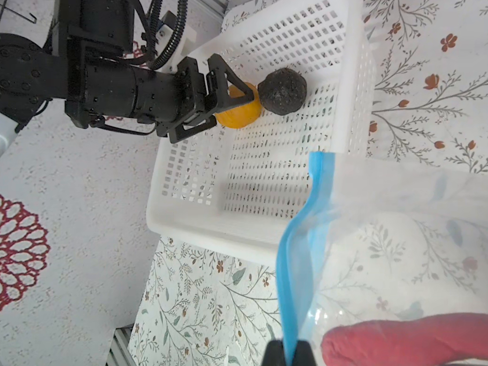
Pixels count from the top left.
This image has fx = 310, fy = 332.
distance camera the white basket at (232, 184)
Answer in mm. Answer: 518 millimetres
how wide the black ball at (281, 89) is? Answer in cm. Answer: 6.5 centimetres
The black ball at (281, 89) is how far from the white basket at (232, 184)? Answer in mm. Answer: 187 millimetres
